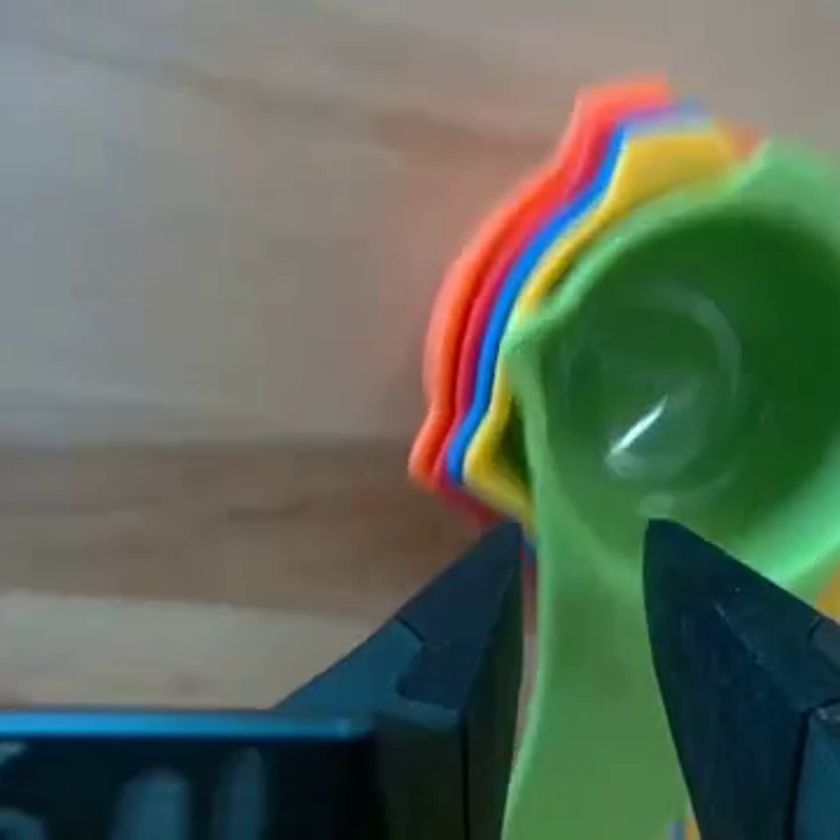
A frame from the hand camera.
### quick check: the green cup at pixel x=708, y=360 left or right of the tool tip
right

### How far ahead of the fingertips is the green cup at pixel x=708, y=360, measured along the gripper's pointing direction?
about 5.3 centimeters

